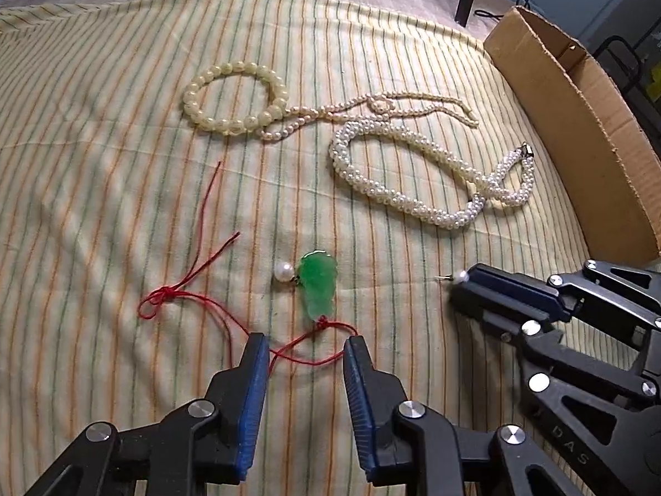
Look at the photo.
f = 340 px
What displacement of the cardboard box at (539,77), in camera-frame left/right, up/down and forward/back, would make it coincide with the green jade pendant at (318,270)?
Left 190 millimetres, then down 155 millimetres, then back 55 millimetres
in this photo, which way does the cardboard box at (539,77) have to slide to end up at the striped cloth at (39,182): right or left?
Left
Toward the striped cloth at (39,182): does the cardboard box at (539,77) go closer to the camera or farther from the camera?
Closer
